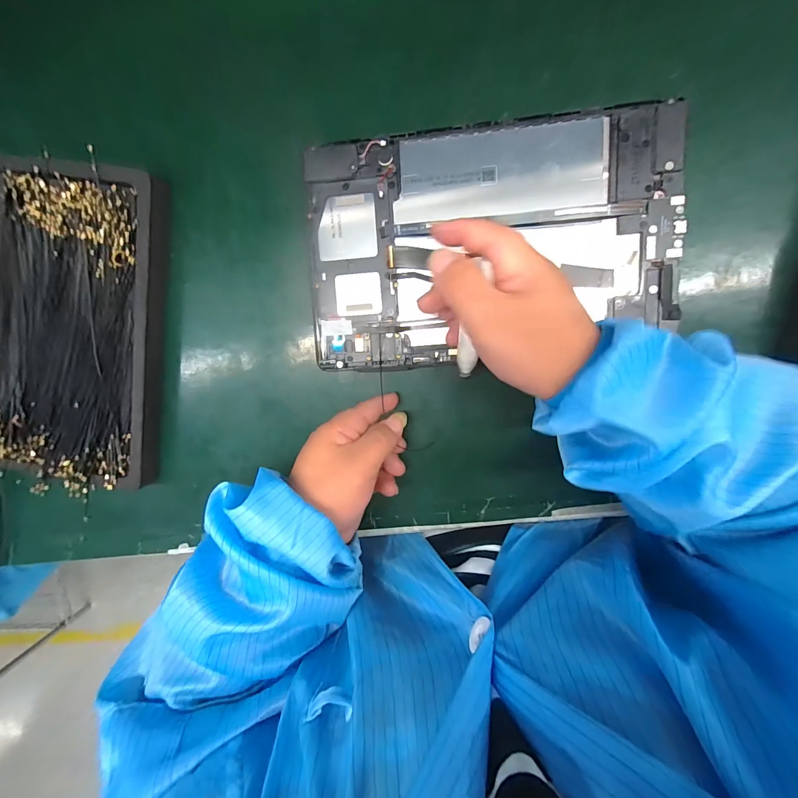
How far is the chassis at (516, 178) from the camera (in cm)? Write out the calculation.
Edges: (310, 262), (686, 214)
Real size ≈ 25.2 cm
Size in pixels = √((686 - 310)² + (262 - 214)²) = 379 px
Focal length ≈ 370 px
Depth = focal length · real size / size in pixels = 370 · 25.2 / 379 = 24.6 cm
